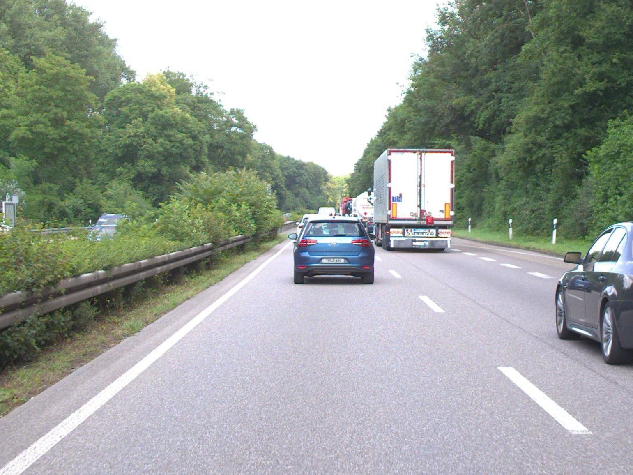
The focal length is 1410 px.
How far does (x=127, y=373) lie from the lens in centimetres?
1306

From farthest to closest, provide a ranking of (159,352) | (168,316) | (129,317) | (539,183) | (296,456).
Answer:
(539,183) > (168,316) > (129,317) > (159,352) > (296,456)

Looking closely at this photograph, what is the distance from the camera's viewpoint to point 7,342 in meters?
12.9

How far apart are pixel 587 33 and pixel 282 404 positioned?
55.5 m

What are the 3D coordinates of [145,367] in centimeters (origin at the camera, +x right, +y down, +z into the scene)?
(-165, 125, 1364)

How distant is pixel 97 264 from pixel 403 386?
17.3 ft

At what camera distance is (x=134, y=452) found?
8890 millimetres

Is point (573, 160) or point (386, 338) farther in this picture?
point (573, 160)

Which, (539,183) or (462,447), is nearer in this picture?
(462,447)

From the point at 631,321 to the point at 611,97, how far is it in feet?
168

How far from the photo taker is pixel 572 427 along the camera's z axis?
997cm

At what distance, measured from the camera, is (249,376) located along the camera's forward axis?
1288 cm

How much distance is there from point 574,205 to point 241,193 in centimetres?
2092

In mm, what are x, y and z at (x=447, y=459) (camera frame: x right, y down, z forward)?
(797, 1343, 8584)

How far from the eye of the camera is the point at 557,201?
70.9m

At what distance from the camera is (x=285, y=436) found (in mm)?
9471

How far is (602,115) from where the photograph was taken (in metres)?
62.5

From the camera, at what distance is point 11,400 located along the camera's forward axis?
1084cm

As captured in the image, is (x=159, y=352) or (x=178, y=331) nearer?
(x=159, y=352)

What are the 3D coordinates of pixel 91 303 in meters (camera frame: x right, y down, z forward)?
(-2.69, 0.78, 16.93)

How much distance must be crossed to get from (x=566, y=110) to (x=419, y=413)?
53.5 metres

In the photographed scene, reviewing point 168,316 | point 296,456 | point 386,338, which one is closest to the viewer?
point 296,456

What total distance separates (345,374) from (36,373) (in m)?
2.81
